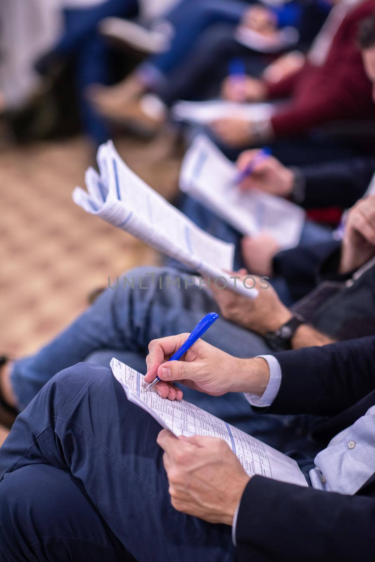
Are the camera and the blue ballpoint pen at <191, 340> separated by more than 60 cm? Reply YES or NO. YES
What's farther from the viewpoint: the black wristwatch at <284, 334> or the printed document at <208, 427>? Probably the black wristwatch.
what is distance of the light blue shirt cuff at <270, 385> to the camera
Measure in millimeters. Roughly 902 mm from the viewpoint.
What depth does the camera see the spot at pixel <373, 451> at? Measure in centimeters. The spot at pixel <373, 451> sits about 83.2 cm away.
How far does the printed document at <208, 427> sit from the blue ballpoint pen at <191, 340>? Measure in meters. About 0.105 m.
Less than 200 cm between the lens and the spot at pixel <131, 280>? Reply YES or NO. YES
